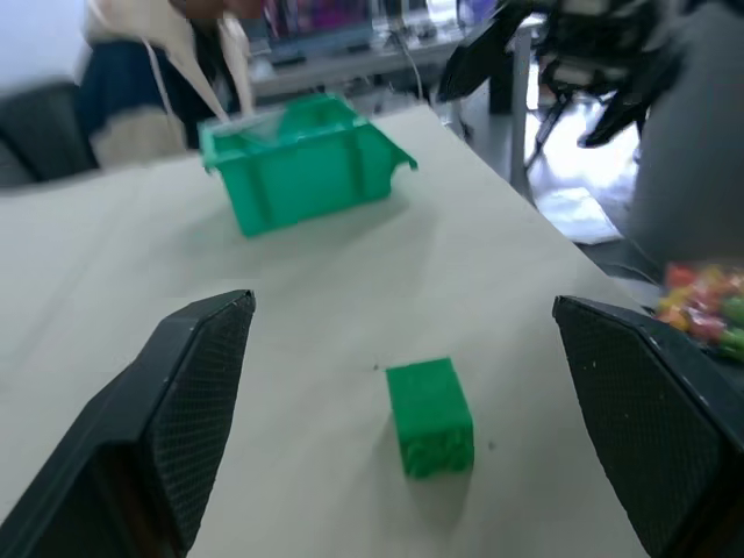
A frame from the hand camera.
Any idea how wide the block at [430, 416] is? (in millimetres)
32

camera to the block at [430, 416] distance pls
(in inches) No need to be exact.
8

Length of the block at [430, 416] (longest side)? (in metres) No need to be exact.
0.05

